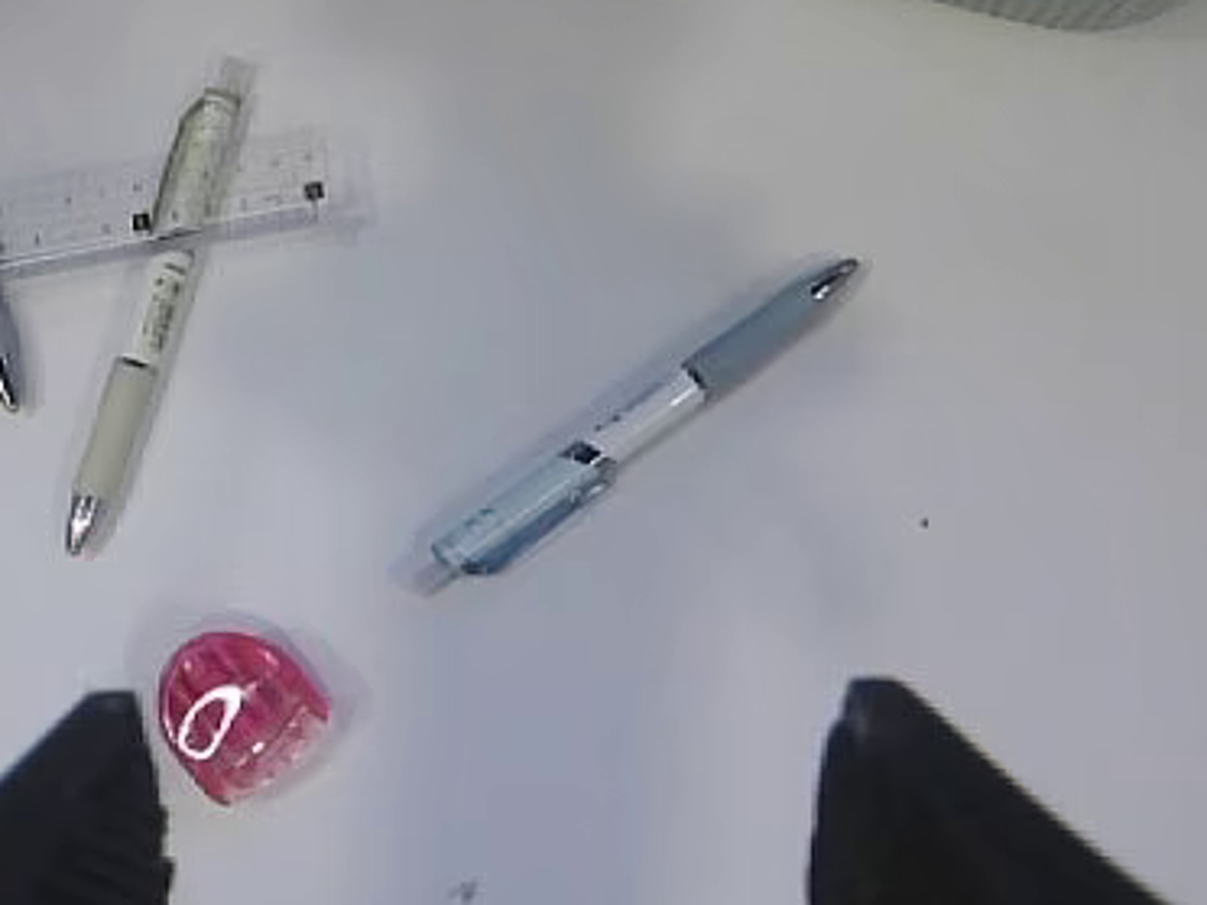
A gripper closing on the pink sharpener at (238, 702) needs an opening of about 3.8 cm.
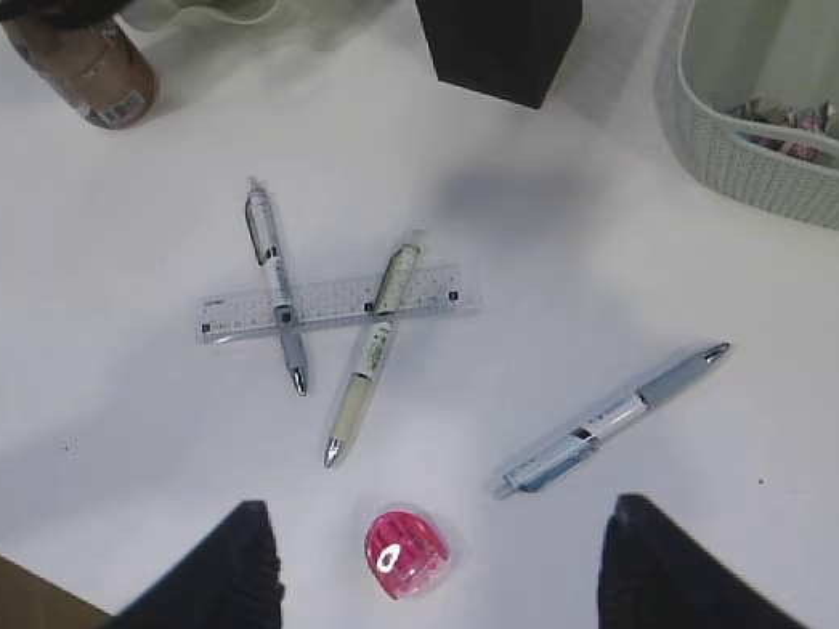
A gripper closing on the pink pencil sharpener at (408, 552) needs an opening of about 3.8 cm.
